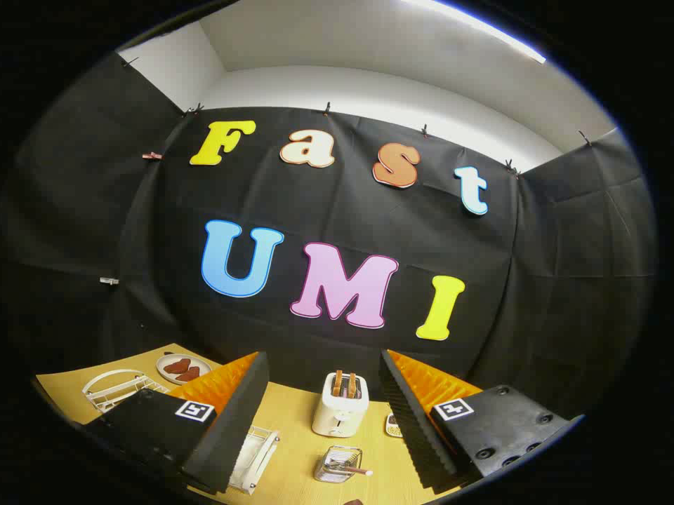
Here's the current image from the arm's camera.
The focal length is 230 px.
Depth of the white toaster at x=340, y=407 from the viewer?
About 0.439 metres from the camera.

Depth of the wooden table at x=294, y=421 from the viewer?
About 0.496 metres from the camera.

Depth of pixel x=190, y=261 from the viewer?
About 0.820 metres from the camera.

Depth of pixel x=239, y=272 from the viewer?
About 0.830 metres from the camera.

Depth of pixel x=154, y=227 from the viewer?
About 0.823 metres from the camera.

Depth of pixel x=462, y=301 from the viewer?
About 0.875 metres from the camera.

